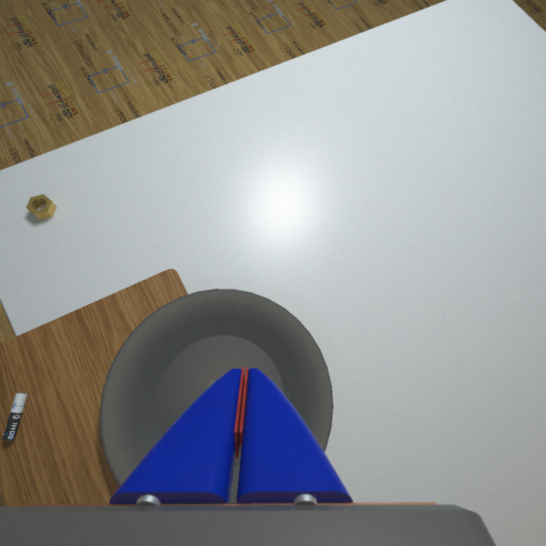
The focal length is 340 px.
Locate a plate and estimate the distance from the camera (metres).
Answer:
(202, 354), 0.392 metres

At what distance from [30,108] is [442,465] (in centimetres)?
154.7

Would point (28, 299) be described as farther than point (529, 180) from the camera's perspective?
No

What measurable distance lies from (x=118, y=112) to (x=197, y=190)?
101.6cm

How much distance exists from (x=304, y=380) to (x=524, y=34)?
30.41 inches

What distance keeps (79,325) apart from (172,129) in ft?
0.967

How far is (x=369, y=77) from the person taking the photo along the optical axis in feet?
1.865

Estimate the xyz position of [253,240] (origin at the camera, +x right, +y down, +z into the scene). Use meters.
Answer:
(-0.026, -0.043, 0.451)

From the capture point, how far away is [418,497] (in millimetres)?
376

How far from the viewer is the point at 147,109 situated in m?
1.259

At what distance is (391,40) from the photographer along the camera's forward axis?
23.75 inches

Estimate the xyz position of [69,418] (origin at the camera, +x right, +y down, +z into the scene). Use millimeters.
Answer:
(-214, 154, 360)

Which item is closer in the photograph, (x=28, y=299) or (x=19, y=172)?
(x=28, y=299)

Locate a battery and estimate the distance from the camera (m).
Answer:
(15,416), 0.346 m

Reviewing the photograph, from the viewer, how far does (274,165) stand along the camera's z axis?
49.2 centimetres

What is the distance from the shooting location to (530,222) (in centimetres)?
51.2

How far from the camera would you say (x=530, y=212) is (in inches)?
20.41

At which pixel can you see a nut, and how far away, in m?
[37,203], 0.426 m

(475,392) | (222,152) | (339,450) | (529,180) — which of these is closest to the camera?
(339,450)

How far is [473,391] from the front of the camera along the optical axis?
16.56 inches
